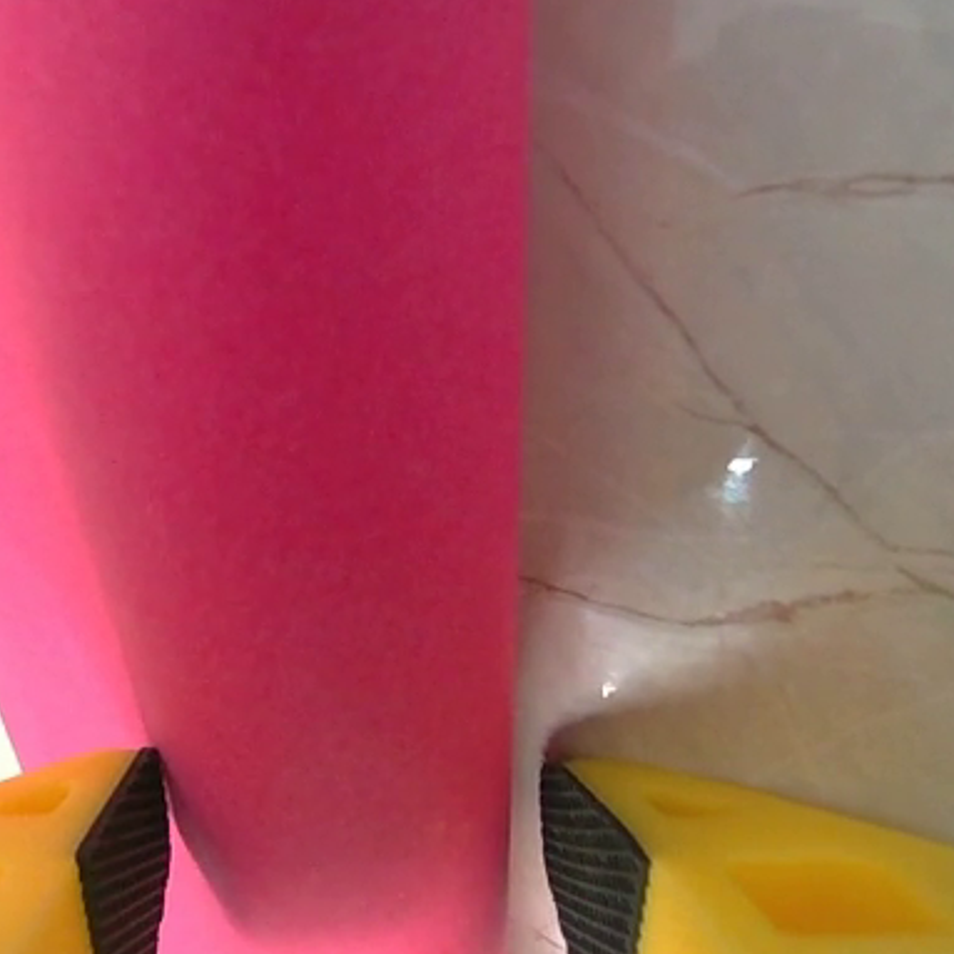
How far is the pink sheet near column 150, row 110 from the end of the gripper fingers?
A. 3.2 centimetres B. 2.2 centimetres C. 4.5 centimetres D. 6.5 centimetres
D

